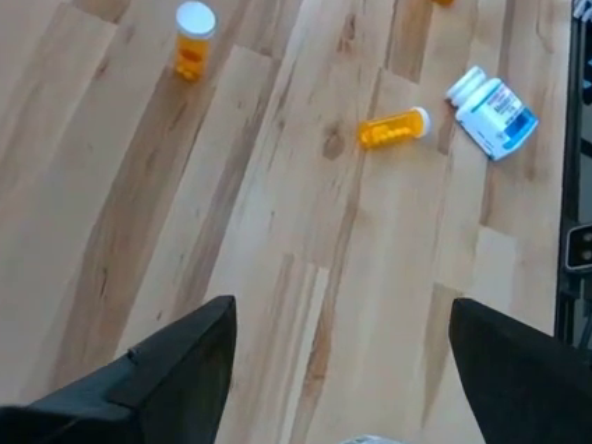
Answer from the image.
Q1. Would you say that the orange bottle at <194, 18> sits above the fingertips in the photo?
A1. yes

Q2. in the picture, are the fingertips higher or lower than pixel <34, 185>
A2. lower

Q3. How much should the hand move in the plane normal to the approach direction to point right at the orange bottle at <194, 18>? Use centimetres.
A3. 9.3 cm to the left / 9.4 cm up

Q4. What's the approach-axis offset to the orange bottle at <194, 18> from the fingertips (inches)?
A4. 9.9 in

